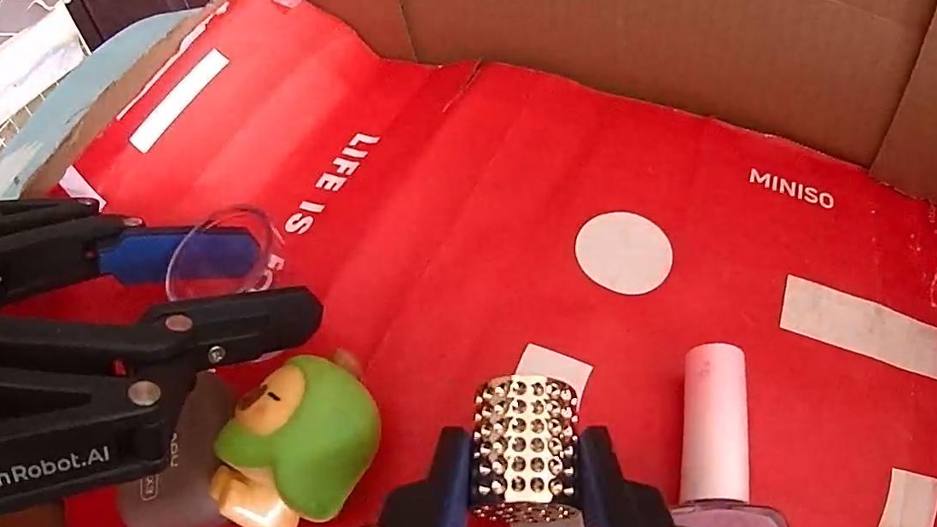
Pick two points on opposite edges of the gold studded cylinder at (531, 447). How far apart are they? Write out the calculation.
Actual span ≈ 2.2 cm
Edges: (473, 446), (574, 449)
Apparent span = sqrt((574 - 473)^2 + (449 - 446)^2) = 101 px
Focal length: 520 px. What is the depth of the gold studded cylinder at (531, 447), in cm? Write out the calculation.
Depth = focal length * actual span / apparent span = 520 * 2.2 / 101 = 11.3 cm
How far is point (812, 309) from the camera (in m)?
0.15
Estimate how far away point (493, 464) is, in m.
0.11
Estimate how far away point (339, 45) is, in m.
0.22
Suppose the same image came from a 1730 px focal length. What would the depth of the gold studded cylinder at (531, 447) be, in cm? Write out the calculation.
Depth = focal length * actual span / apparent span = 1730 * 2.2 / 101 = 37.7 cm
